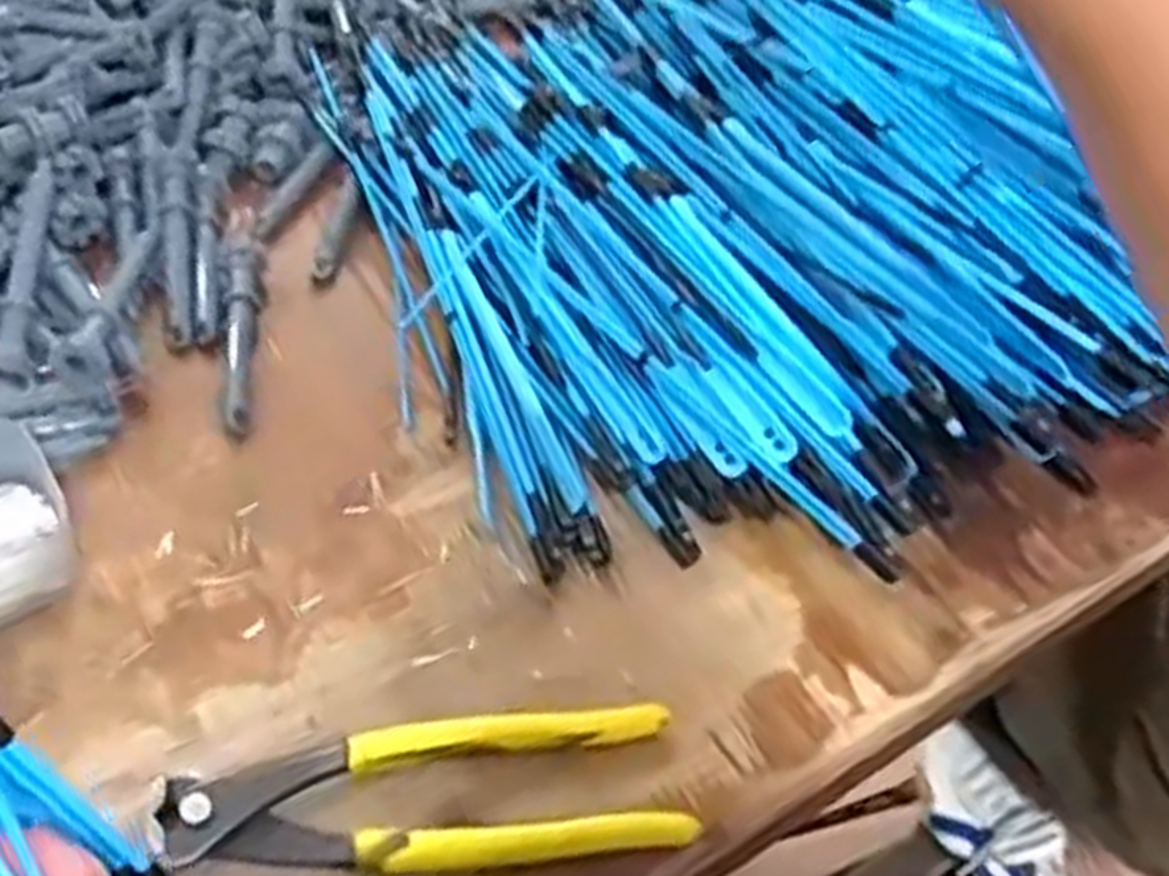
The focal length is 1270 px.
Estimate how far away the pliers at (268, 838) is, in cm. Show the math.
Opposite edges: (167, 867), (681, 810)
Real size across the line of sight ≈ 16.1 cm
Size in the image = √((681 - 167)² + (867 - 810)²) = 517 px
Depth = focal length · real size / size in the image = 1270 · 16.1 / 517 = 39.5 cm
